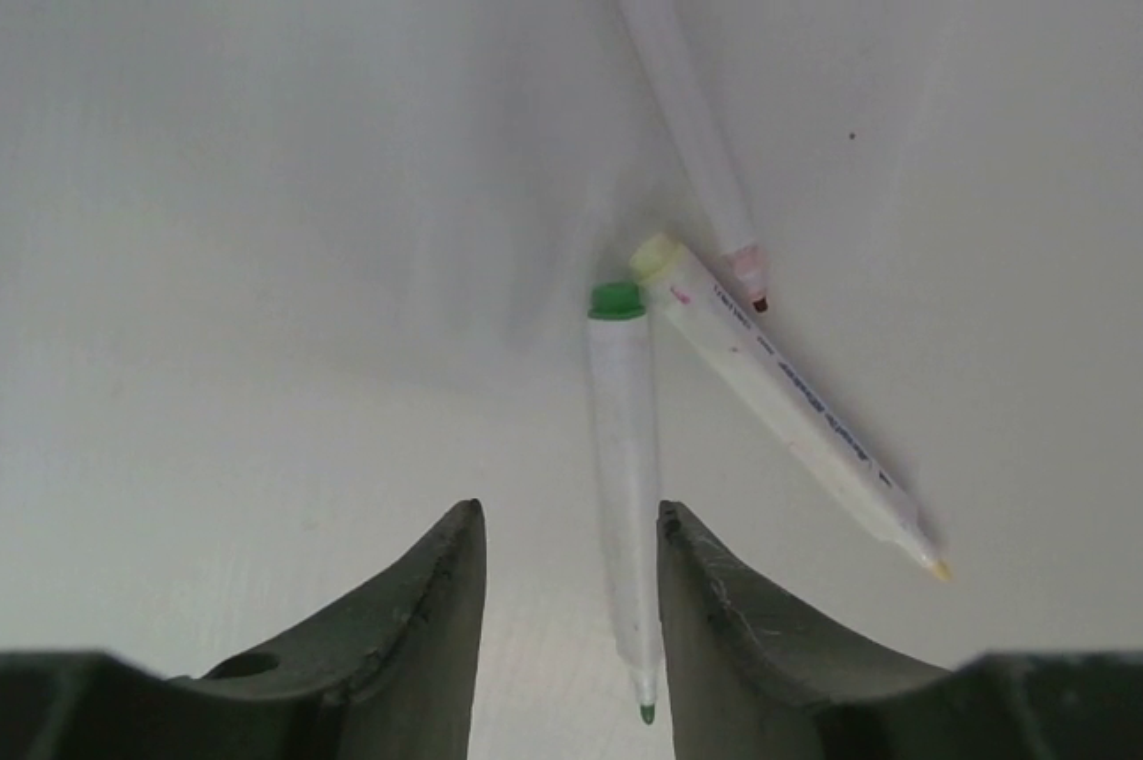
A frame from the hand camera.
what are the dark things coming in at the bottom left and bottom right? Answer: They're the two fingers of the gripper.
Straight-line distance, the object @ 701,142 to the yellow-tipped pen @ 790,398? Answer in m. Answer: Approximately 0.058 metres
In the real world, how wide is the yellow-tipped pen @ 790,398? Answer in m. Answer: Approximately 0.014 metres
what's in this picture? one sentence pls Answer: A gripper's two dark fingers are over a plain pale surface with a few white-bodied, uncapped markers lying on it.
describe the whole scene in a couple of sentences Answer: Three white-barreled felt-tip markers lie uncapped on a plain light surface, one with a green tip, one with a yellowish tip and one with a dark reddish tip that runs off the top edge. Two dark gripper fingers reach in from the bottom of the frame, and the lighting is dim.
